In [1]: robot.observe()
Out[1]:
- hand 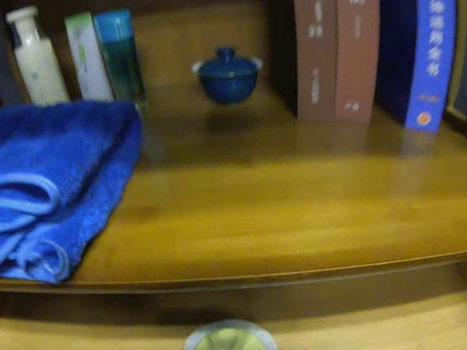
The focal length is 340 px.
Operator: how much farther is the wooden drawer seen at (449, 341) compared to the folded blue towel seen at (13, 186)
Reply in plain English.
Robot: 1.7 inches behind.
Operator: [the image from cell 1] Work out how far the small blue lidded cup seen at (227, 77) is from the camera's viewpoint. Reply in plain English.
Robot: 12.7 inches or so.
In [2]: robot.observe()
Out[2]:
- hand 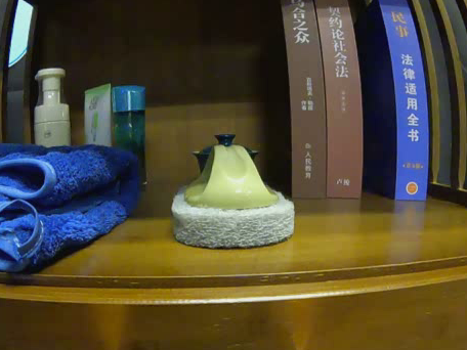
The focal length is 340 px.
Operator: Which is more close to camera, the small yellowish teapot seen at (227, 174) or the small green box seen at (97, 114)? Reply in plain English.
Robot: The small yellowish teapot, I think.
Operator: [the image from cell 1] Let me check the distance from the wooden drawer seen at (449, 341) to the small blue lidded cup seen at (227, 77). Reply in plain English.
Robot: Looks like 13.8 inches.
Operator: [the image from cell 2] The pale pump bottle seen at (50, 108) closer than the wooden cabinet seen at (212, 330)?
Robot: No.
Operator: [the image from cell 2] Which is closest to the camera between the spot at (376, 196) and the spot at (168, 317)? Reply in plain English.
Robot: It looks like the spot at (168, 317) is nearer.
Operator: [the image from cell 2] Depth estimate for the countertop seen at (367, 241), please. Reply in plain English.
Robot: 7.0 inches, roughly.
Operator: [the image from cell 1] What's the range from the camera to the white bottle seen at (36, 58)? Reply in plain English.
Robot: 11.7 inches, roughly.
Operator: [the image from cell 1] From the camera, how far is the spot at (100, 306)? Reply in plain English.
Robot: Roughly 10.6 inches from the viewpoint.
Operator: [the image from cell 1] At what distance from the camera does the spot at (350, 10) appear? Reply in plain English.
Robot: I'd estimate 9.6 inches.
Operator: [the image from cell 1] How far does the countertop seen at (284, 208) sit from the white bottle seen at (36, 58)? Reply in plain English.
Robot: Looks like 12.2 inches.
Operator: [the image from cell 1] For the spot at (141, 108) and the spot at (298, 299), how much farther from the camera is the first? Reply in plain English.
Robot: 3.7 inches farther.
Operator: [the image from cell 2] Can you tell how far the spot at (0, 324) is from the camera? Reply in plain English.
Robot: I'd say 4.2 inches.
